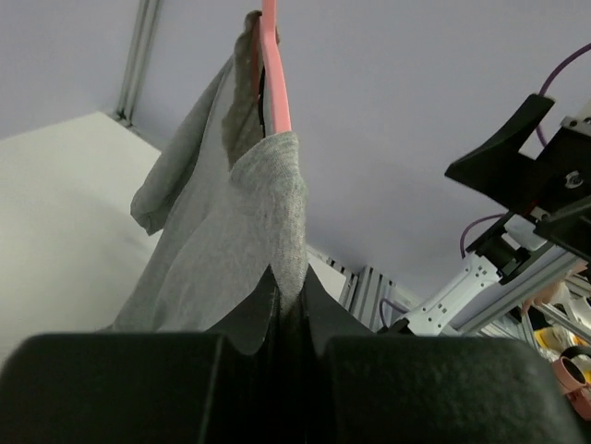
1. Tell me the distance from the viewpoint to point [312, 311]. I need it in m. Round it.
0.09 metres
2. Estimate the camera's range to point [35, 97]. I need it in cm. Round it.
65 centimetres
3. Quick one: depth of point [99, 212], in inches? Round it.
25 inches
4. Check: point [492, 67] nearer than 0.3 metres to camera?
No
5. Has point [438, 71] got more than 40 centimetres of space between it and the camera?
Yes
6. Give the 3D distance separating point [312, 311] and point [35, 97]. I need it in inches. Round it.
31 inches
